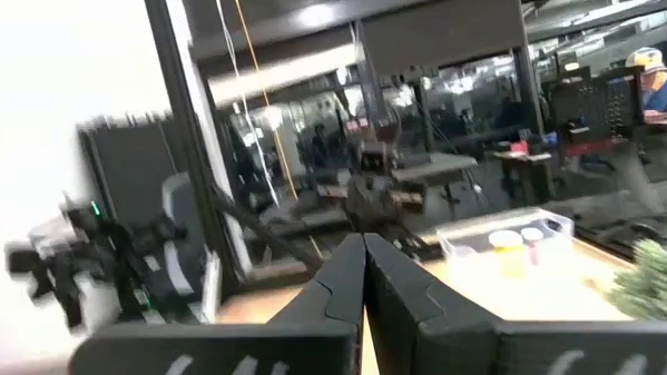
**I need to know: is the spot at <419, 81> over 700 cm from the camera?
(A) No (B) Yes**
(A) No

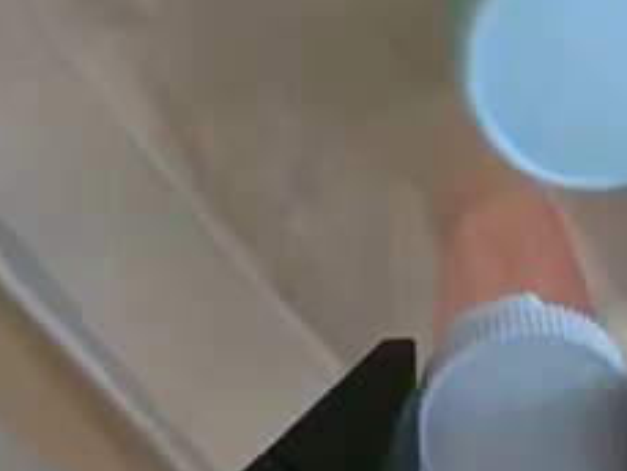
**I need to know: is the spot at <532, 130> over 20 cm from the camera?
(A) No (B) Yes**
(A) No

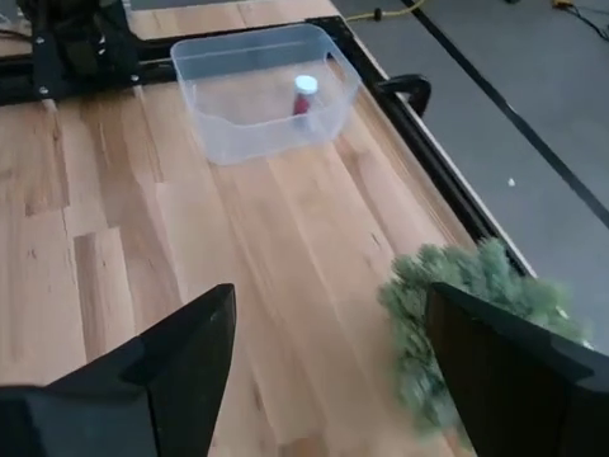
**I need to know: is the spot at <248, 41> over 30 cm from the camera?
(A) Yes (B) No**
(A) Yes

